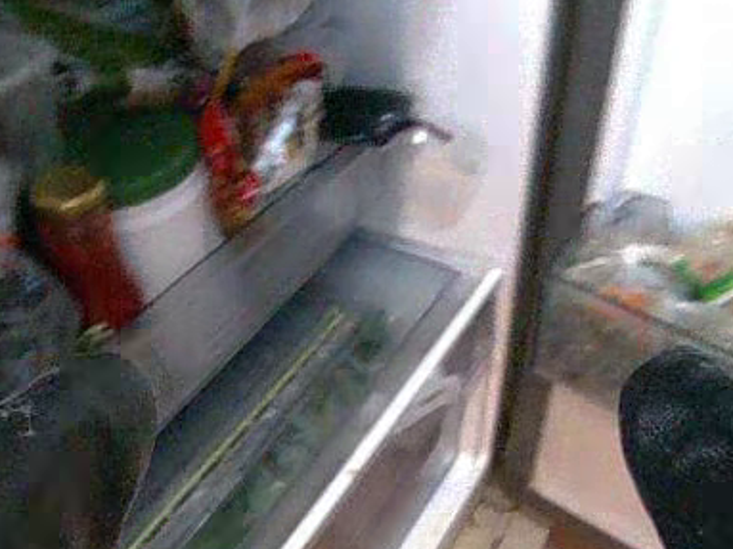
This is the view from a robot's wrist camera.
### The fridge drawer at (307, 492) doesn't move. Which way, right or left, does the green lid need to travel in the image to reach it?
right

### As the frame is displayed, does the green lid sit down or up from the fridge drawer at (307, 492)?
up

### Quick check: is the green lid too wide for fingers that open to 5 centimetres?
yes

